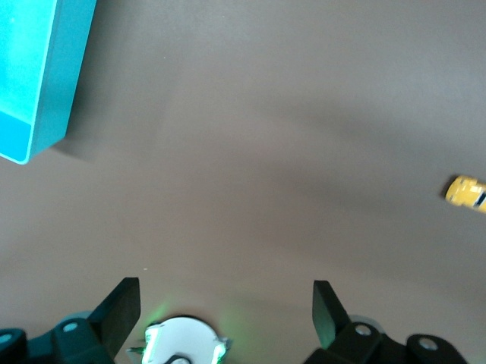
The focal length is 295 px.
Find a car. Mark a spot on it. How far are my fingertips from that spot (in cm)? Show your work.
Where the fingertips would meet: at (227, 296), depth ≈ 16.4 cm
Car: at (467, 192), depth ≈ 48.3 cm
Ahead = object depth - fingertip depth = 48.3 - 16.4 = 31.9 cm
Right of the fingertips ≈ 37.8 cm
Down from the fingertips ≈ -5.1 cm
Straight-line distance = sqrt(ahead^2 + right^2 + down^2) = sqrt(31.9^2 + 37.8^2 + (-5.1)^2) = 49.7 cm
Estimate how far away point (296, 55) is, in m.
0.439
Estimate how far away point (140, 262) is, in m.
0.617
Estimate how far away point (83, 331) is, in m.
0.103
